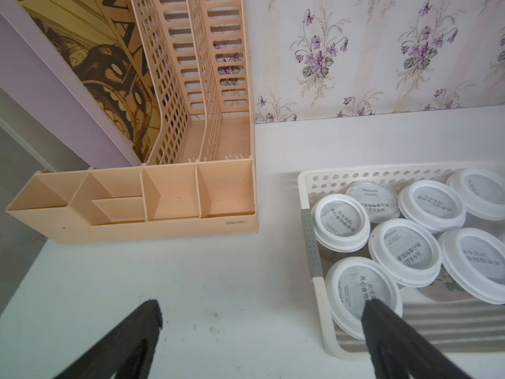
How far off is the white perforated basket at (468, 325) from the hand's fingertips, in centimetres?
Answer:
30.5 cm.
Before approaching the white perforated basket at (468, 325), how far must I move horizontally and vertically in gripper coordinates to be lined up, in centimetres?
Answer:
Right: 24.2 cm, down: 16.0 cm.
